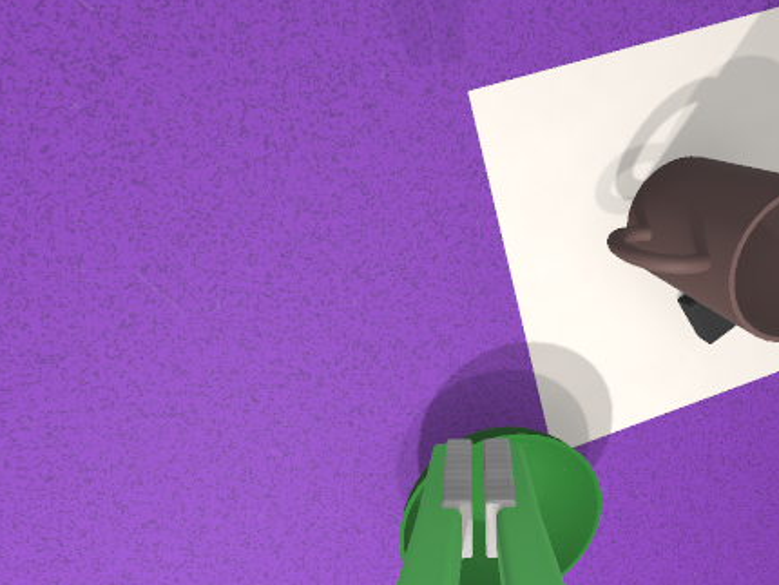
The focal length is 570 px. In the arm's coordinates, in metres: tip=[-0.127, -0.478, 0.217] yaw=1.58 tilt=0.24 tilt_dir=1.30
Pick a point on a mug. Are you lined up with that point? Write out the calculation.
Mug: pixel (778, 259)
Spot straight below the gripper: (399, 257)
Gap right in the picture ≈ 0.232 m
Gap up in the picture ≈ -0.006 m
Picture right, in the arm's axes = (cos(yaw), sin(yaw)) = (cos(1.58), sin(1.58)) = (-0.009, 1.000)
Picture up, in the arm's axes = (-sin(yaw), cos(yaw)) = (-1.000, -0.009)
Move = gap right * picture right + gap up * picture up = 0.232 * (-0.009, 1.000) + (-0.006) * (-1.000, -0.009) = (0.004, 0.232) m
Target = tip + move = (-0.127, -0.478) + (0.004, 0.232) = (-0.123, -0.246) m
Distance to move = sqrt(0.004^2 + 0.232^2) = 0.232 m
Lined up (within 0.02 m)? 0.232 >= 0.02, so no
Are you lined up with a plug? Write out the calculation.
Plug: pixel (705, 319)
Spot straight below the gripper: (399, 257)
Gap right in the picture ≈ 0.208 m
Gap up in the picture ≈ -0.058 m
Picture right, in the arm's axes = (cos(yaw), sin(yaw)) = (cos(1.58), sin(1.58)) = (-0.009, 1.000)
Picture up, in the arm's axes = (-sin(yaw), cos(yaw)) = (-1.000, -0.009)
Move = gap right * picture right + gap up * picture up = 0.208 * (-0.009, 1.000) + (-0.058) * (-1.000, -0.009) = (0.056, 0.209) m
Target = tip + move = (-0.127, -0.478) + (0.056, 0.209) = (-0.071, -0.269) m
Distance to move = sqrt(0.056^2 + 0.209^2) = 0.216 m
Lined up (within 0.02 m)? 0.216 >= 0.02, so no
